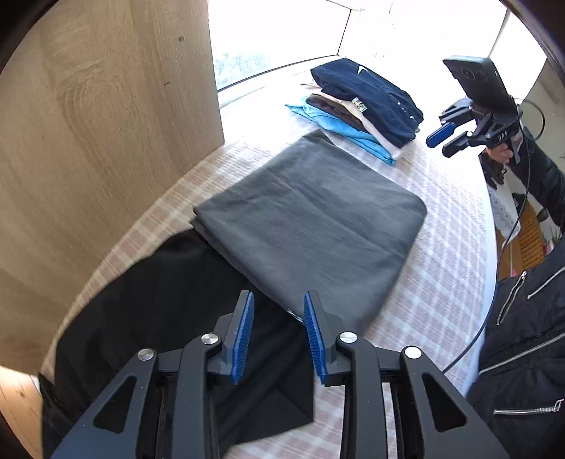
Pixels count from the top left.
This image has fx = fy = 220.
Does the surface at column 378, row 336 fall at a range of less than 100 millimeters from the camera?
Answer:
no
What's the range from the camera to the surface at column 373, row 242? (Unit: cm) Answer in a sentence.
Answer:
The surface at column 373, row 242 appears at a camera distance of 23.7 centimeters.
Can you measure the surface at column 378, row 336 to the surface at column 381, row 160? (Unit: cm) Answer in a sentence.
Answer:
The distance separating the surface at column 378, row 336 and the surface at column 381, row 160 is roughly 31.2 centimeters.
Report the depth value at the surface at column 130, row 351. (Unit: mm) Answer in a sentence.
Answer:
Looking through the camera, the surface at column 130, row 351 is about 151 millimeters away.
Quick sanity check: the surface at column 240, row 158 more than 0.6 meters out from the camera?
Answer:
no
